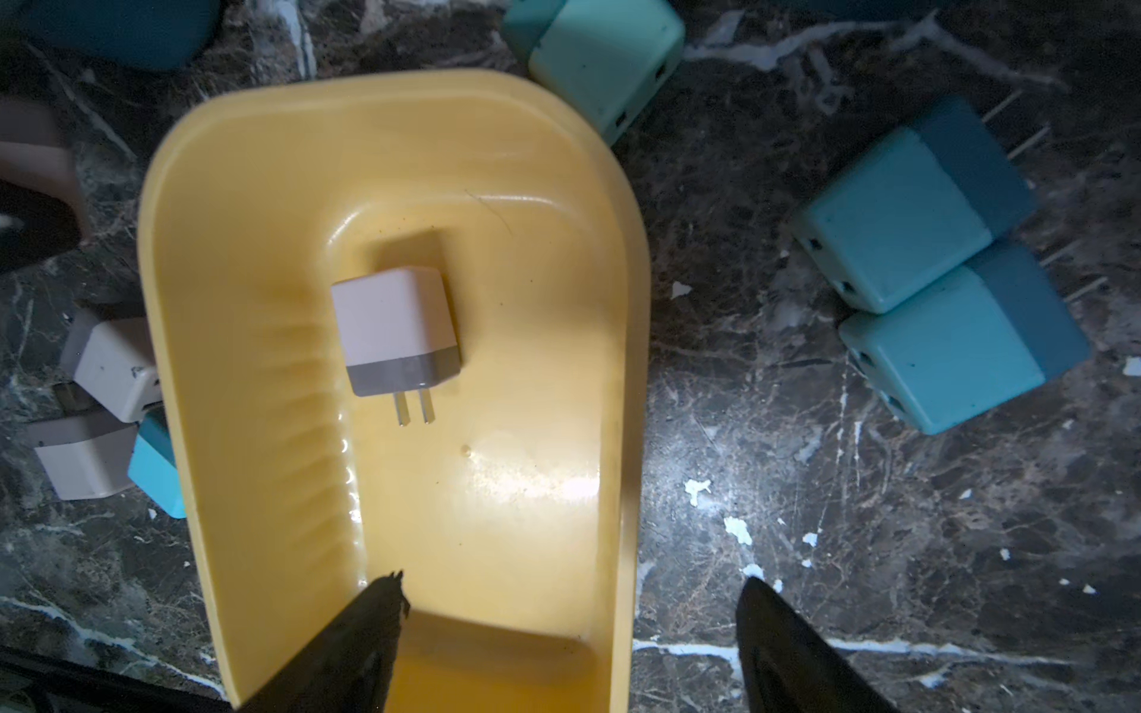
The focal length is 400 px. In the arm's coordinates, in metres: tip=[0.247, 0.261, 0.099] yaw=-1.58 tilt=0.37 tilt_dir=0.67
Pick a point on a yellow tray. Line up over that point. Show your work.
Yellow tray: pixel (315, 184)
Where the gripper would land: (612, 452)
Gap right in the image: about -0.111 m
Gap up in the image: about 0.100 m
Image right, in the arm's axes = (cos(yaw), sin(yaw)) = (cos(-1.58), sin(-1.58)) = (-0.009, -1.000)
Image up, in the arm's axes = (-sin(yaw), cos(yaw)) = (1.000, -0.009)
Move = gap right * image right + gap up * image up = -0.111 * (-0.009, -1.000) + 0.100 * (1.000, -0.009) = (0.101, 0.110) m
Target = tip + move = (0.247, 0.261) + (0.101, 0.110) = (0.348, 0.371) m
Length of the move = sqrt(0.101^2 + 0.110^2) = 0.149 m
Lined up to begin with (within 0.02 m)? 0.149 >= 0.02, so no
